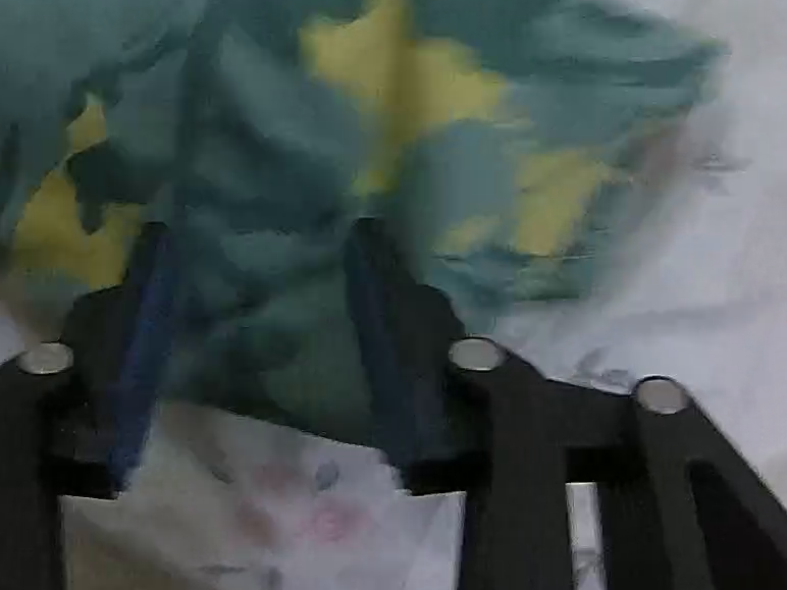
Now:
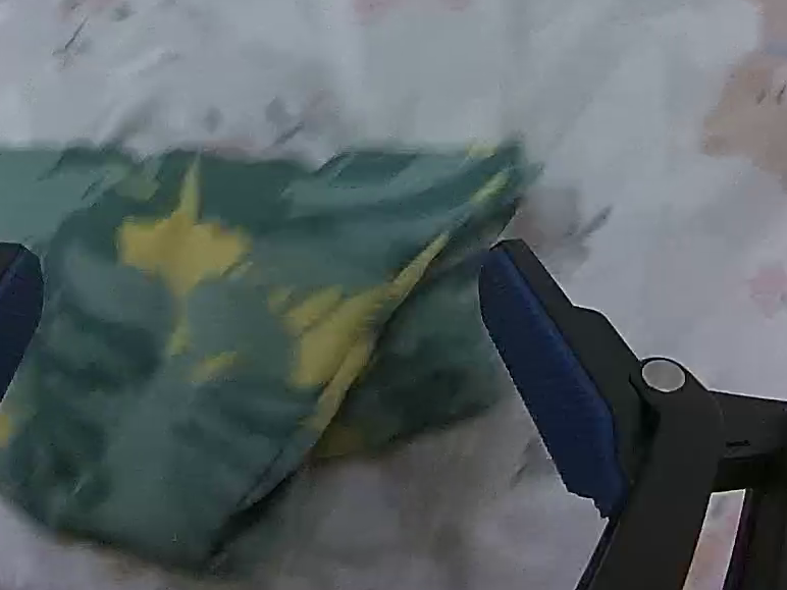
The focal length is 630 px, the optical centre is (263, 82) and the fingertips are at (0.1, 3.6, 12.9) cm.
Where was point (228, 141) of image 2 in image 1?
out of view
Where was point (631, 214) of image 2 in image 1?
[766, 172]
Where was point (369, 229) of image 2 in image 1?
[607, 90]
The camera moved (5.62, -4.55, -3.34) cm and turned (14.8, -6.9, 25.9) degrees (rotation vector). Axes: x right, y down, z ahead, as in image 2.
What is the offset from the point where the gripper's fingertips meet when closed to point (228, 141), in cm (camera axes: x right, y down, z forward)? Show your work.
In image 1: out of view, so can't triangulate
Depth ≈ 20.9 cm
Right of the camera = (x - centre x) · depth / focal length = (228 - 263) · 20.9 / 630 = -1.2 cm
Down from the camera = (y - centre y) · depth / focal length = (141 - 82) · 20.9 / 630 = 2.0 cm
Offset = (right, down, depth) - fingertips = (-1.2, 2.0, 20.9) - (0.1, 3.6, 12.9) = (-1.3, -1.6, 8.0) cm
Would the fingertips close on that exact spot? no
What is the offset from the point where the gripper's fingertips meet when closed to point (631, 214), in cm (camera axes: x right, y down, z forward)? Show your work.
In image 1: (766, 172)
Lens distortion: too large to triangulate
Depth ≈ 14.7 cm
Right of the camera ≈ 10.0 cm
Down from the camera ≈ 3.6 cm
Offset = (right, down, depth) - fingertips = (10.0, 3.6, 14.7) - (0.1, 3.6, 12.9) = (9.9, 0.0, 1.8) cm
Would the fingertips close on that exact spot? no
